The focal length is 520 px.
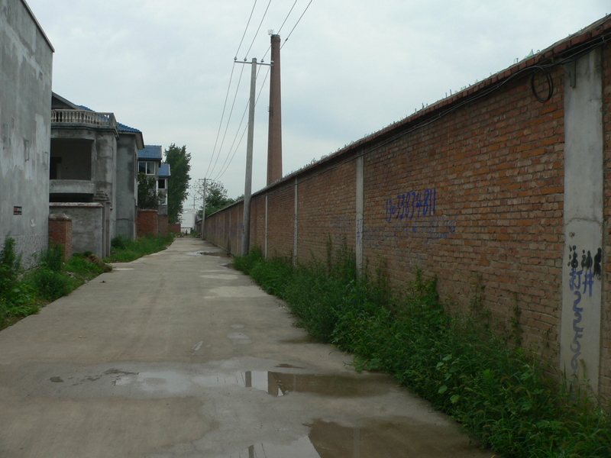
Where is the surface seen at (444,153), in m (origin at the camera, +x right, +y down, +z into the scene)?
(1.62, -0.87, 6.03)

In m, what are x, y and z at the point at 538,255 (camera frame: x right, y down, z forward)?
(1.95, 0.22, 4.34)

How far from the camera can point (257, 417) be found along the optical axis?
437cm

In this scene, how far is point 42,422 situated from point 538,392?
3830mm

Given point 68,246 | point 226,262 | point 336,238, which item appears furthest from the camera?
point 226,262

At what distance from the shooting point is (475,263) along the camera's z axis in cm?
530

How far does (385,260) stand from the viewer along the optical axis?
7.66 m

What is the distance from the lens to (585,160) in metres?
3.86

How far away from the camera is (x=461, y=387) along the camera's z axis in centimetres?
440

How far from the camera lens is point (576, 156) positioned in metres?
3.96

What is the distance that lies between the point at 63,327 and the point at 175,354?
8.59 ft

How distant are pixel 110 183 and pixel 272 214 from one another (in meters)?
11.9

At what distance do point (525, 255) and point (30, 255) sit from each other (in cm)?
1298

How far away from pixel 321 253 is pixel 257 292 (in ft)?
7.63

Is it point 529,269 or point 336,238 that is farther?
point 336,238

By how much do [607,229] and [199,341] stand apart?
5.32 meters

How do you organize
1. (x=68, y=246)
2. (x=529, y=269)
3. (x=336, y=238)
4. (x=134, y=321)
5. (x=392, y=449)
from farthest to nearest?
(x=68, y=246) → (x=336, y=238) → (x=134, y=321) → (x=529, y=269) → (x=392, y=449)

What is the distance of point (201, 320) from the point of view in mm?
8805

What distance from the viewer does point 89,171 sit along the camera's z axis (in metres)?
27.3

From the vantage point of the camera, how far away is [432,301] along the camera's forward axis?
6.01 m

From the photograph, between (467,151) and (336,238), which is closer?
(467,151)

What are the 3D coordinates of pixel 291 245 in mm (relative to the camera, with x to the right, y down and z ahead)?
(-394, 458, 14508)

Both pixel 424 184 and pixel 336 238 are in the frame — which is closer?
pixel 424 184
